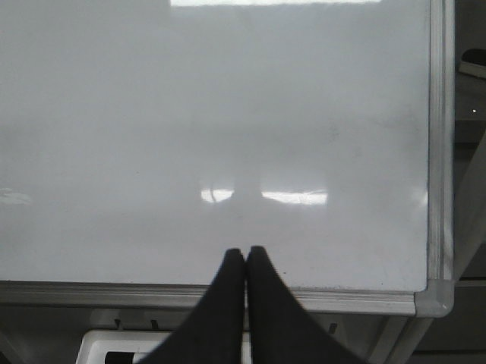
Is the whiteboard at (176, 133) to your left, gripper-wise? yes
Robot self-check: advance 40 centimetres in gripper direction; still short of the whiteboard? no
